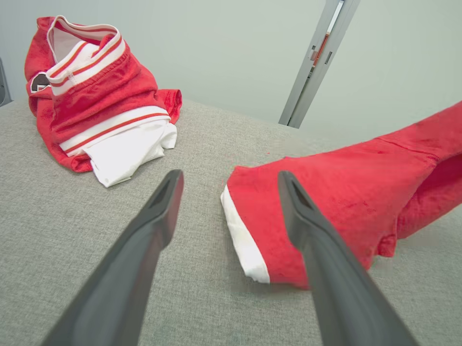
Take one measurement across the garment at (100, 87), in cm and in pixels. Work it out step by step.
True size ≈ 13.3 cm
Opposite edges: (45, 143), (133, 55)
Apparent size = √((133 - 45)² + (143 - 55)²) = 124 px
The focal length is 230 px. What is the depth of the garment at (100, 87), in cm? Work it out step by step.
Depth = focal length · true size / apparent size = 230 · 13.3 / 124 = 24.7 cm
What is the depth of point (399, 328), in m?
0.049
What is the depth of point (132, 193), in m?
0.234
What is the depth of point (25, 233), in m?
0.182
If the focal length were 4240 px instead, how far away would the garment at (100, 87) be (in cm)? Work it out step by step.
Depth = focal length · true size / apparent size = 4240 · 13.3 / 124 = 454.8 cm
